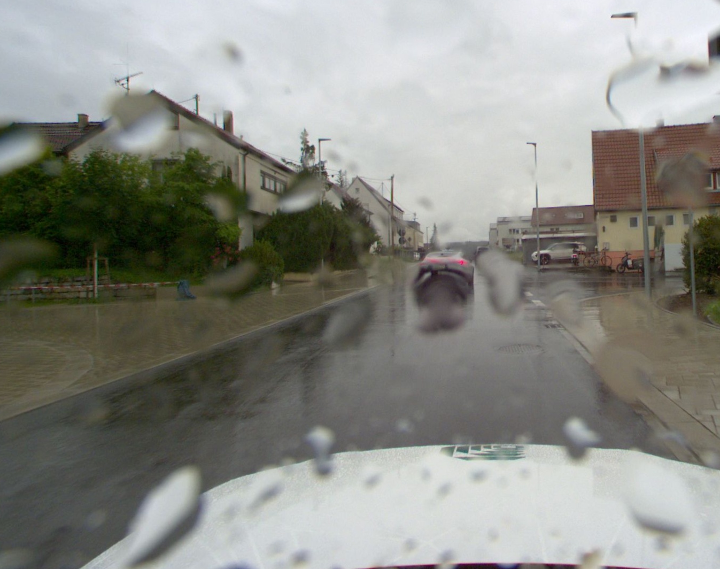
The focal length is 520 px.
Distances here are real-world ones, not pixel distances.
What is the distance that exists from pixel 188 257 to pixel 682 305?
65.8ft

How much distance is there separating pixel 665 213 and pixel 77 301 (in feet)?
96.9

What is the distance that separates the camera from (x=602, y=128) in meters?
9.69

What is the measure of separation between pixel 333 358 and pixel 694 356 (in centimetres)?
493

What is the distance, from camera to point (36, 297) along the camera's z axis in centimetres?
2373

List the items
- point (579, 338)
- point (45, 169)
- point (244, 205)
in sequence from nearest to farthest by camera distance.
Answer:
point (579, 338) < point (45, 169) < point (244, 205)

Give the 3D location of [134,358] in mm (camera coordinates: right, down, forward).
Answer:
(-3210, 1052, 8801)

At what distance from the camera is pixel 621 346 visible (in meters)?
7.16

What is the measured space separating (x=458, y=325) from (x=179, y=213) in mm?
12672

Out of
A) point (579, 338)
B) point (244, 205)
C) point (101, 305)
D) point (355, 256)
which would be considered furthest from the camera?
point (355, 256)

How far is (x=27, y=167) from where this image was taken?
24580 millimetres

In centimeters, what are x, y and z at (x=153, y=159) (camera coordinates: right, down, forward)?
(-999, -631, 2886)

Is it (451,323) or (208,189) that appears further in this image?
(208,189)

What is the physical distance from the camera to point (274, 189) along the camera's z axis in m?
33.6

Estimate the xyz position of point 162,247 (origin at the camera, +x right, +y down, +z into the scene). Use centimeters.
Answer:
(-811, -164, 2476)

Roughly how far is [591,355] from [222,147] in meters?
24.4

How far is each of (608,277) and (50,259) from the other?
2587cm

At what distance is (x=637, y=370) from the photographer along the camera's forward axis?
582 cm

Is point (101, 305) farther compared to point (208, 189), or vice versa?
point (208, 189)

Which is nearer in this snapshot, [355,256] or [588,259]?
[588,259]

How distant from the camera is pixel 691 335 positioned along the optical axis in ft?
24.3

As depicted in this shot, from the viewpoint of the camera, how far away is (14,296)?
2404 centimetres

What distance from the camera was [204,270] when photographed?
24821mm
